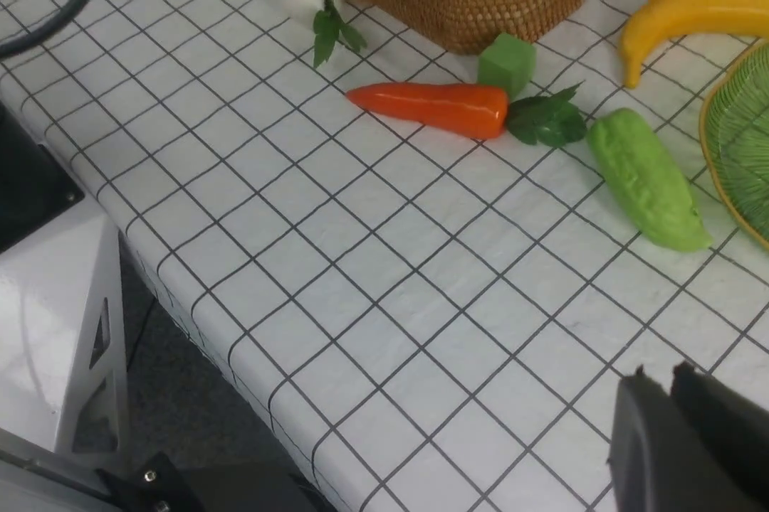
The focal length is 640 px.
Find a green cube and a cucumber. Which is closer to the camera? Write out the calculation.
Green cube: at (508, 57), depth ≈ 53.0 cm
Cucumber: at (638, 168), depth ≈ 45.6 cm
Depths: 45.6 < 53.0
Closer to the camera: cucumber
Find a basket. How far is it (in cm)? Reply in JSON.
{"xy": [461, 23], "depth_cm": 55.4}
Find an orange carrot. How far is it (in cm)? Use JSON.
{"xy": [461, 107], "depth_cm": 51.4}
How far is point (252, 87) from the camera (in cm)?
58.8
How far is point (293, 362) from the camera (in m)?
0.449
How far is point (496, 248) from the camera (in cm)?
48.3
